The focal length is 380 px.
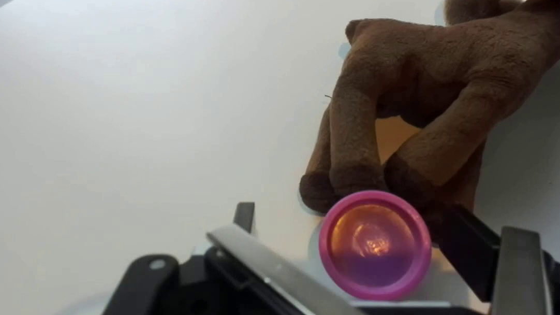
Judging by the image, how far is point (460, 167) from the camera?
0.657 feet

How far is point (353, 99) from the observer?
0.661 ft

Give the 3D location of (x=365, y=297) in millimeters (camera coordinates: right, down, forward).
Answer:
(36, 59, 159)

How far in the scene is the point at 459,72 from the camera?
0.643ft

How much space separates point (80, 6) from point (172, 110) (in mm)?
133

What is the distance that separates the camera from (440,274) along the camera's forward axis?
0.704ft

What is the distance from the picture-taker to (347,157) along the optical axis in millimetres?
192

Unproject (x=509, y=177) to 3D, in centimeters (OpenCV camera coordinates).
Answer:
(13.6, 1.2, 22.6)

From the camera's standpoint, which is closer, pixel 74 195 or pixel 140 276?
pixel 140 276

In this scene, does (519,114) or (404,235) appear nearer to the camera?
(404,235)

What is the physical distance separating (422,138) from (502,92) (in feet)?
0.14

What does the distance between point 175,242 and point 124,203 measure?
4.6 cm

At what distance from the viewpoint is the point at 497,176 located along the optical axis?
227 mm

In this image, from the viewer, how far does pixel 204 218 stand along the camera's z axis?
0.800 ft

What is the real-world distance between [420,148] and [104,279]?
20.7cm

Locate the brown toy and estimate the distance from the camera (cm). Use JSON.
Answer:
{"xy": [422, 70], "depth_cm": 20.3}

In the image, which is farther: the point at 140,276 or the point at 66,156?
the point at 66,156

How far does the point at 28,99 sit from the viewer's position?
0.29 m

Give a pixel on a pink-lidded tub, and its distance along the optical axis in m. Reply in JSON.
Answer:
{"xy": [376, 245], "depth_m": 0.169}
